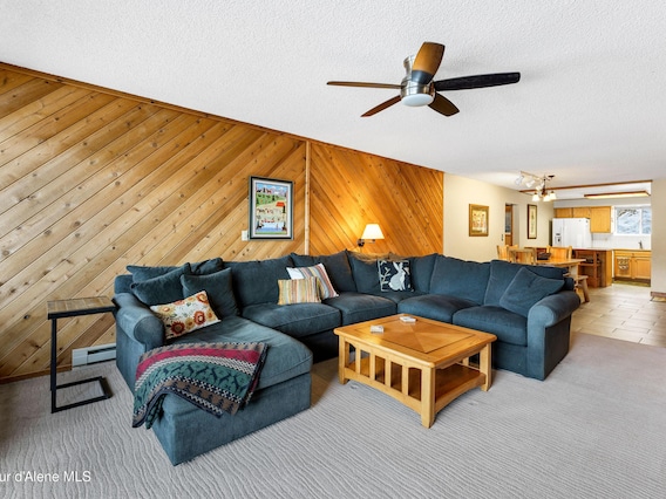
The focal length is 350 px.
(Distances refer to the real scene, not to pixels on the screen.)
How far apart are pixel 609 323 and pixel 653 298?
3153mm

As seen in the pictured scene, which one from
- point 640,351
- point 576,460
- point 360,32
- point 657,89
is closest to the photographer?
point 576,460

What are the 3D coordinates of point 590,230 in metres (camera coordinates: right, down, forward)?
(7.51, -0.57, 9.87)

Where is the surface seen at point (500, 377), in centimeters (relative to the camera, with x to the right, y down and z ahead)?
(143, 110, 293)

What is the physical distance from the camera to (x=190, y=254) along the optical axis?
3805mm

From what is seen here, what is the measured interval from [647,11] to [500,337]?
2440 mm

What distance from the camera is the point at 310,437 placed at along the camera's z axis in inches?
82.7

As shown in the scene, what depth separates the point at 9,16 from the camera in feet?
7.22

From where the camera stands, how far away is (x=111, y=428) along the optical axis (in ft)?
7.29

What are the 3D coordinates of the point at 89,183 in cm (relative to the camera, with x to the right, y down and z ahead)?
(-216, -59, 320)

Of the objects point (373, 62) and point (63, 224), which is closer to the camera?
point (373, 62)

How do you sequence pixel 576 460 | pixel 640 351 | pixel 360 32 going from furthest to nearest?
pixel 640 351 → pixel 360 32 → pixel 576 460

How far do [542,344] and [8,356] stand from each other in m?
4.34

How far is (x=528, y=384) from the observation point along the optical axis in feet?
9.13

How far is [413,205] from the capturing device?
20.6ft

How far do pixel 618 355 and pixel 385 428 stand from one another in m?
2.88

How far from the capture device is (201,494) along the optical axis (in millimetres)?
1652

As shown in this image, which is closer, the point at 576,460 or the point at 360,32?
the point at 576,460

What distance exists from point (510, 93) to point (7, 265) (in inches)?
173

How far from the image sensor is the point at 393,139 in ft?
15.1

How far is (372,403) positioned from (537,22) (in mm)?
2636

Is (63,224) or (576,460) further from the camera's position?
(63,224)

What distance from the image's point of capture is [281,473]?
1.79m
